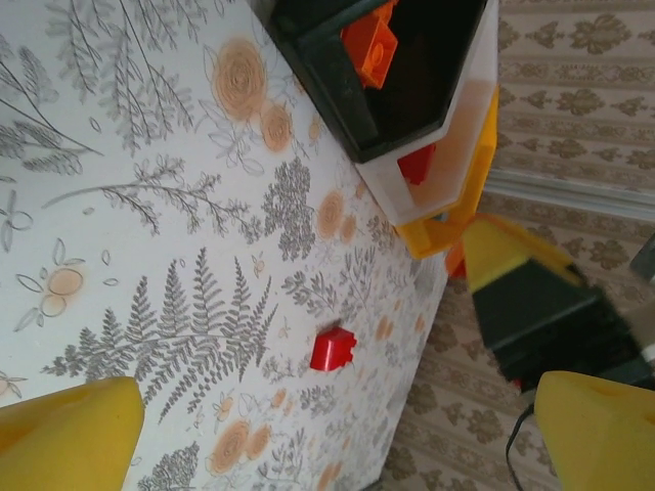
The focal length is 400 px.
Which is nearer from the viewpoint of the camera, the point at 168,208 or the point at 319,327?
the point at 168,208

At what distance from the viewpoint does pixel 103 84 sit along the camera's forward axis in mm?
151

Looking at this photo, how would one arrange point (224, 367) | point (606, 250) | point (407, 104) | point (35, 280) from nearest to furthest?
point (35, 280), point (224, 367), point (407, 104), point (606, 250)

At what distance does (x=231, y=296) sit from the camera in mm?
250

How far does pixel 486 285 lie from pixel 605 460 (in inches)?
5.62

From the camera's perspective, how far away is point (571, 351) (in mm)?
202

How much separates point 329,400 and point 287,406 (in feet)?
0.322

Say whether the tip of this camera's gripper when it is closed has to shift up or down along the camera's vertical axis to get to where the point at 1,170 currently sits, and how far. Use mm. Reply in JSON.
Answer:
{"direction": "up", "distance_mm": 59}

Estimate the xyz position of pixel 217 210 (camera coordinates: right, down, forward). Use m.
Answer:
(-0.063, -0.020, 0.220)

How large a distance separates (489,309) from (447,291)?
74.7 centimetres

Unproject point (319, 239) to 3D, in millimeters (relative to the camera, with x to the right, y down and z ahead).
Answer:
(-9, -5, 331)

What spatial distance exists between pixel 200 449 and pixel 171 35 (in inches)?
9.61

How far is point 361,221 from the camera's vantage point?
0.396 metres

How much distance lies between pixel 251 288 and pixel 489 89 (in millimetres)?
313

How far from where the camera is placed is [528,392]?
21.2 cm

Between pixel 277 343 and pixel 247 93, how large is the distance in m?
0.187

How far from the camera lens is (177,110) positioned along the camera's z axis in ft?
0.598

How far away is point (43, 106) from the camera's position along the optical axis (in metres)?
0.136

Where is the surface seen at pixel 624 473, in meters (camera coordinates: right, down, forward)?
(0.050, 0.038, 0.067)

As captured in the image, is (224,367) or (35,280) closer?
(35,280)

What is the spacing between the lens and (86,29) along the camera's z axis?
0.463 feet

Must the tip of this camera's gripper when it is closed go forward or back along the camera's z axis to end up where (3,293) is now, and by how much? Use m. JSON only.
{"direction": "forward", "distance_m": 0.046}

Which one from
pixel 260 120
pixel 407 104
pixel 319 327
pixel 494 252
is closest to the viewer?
pixel 494 252

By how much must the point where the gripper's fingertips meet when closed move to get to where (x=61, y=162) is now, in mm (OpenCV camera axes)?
(-101, -65, 52)

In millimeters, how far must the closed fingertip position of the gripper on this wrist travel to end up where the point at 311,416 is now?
349

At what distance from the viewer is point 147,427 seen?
216 mm

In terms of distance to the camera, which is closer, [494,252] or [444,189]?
[494,252]
